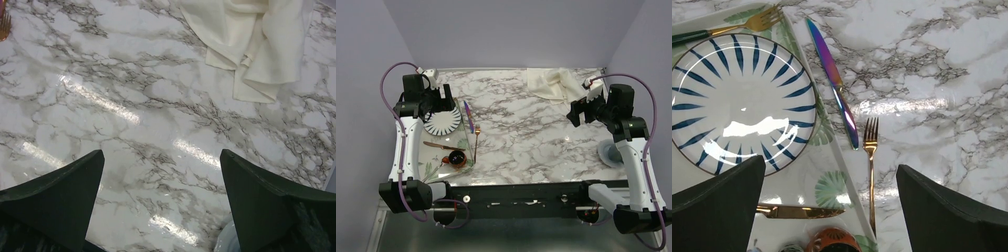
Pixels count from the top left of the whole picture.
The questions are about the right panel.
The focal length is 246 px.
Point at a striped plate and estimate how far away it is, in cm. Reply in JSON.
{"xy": [739, 102], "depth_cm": 34.9}
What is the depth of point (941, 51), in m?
0.423
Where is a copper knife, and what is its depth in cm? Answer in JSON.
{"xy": [799, 211], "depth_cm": 37.3}
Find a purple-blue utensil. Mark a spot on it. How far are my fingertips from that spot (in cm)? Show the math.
Where the fingertips would meet: pixel (827, 170), depth ≈ 14.9 cm
Purple-blue utensil: pixel (831, 80), depth ≈ 38.2 cm
Ahead = object depth - fingertip depth = 38.2 - 14.9 = 23.3 cm
Right of the fingertips ≈ -0.4 cm
Down from the fingertips ≈ -11.1 cm
Distance = sqrt(ahead^2 + right^2 + down^2) = sqrt(23.3^2 + (-0.4)^2 + (-11.1)^2) = 25.8 cm
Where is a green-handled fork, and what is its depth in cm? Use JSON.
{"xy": [705, 35], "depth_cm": 33.8}
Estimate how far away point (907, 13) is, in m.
0.409
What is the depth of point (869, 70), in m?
0.399
